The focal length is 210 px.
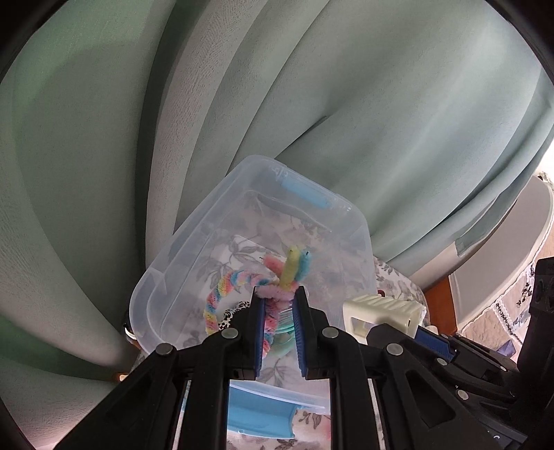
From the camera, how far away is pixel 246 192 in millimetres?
342

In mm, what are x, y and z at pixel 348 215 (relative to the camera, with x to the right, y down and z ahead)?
(119, -35, 332)

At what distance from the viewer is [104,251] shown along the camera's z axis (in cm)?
24.9

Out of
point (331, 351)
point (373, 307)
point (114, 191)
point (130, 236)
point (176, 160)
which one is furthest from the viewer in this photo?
point (130, 236)

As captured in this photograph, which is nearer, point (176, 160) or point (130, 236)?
point (176, 160)

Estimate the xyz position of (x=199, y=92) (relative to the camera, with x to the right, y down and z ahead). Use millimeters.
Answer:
(-64, -122, 139)

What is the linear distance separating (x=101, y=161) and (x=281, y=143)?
11.46 inches

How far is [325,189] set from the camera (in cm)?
32.8

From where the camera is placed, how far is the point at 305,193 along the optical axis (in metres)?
0.34

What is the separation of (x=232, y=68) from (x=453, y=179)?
0.44m

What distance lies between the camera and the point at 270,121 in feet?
1.00

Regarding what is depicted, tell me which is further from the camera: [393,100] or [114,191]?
[393,100]

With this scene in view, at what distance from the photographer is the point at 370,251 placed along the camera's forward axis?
265 millimetres

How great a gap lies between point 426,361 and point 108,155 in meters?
0.31

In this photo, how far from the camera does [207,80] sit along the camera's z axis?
0.13m

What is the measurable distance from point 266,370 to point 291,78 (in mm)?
428

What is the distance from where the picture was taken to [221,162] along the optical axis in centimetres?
29.2
